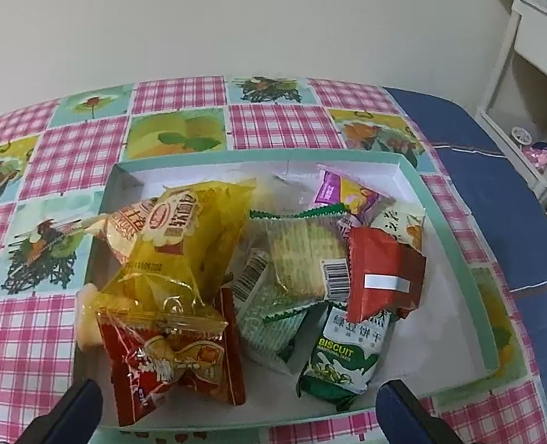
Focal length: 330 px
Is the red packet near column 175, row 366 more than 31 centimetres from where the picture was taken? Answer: no
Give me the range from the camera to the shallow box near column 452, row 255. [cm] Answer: The distance from the camera to the shallow box near column 452, row 255 is 25.8 centimetres.
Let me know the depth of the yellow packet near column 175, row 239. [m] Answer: The yellow packet near column 175, row 239 has a depth from the camera of 0.153 metres.
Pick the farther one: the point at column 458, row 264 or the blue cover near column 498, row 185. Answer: Of the point at column 458, row 264 and the blue cover near column 498, row 185, the one with the larger depth is the blue cover near column 498, row 185.
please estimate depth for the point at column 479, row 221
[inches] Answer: The distance from the camera to the point at column 479, row 221 is 12.9 inches.
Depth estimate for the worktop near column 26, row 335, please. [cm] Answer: In camera coordinates, the worktop near column 26, row 335 has a depth of 19.6 centimetres.
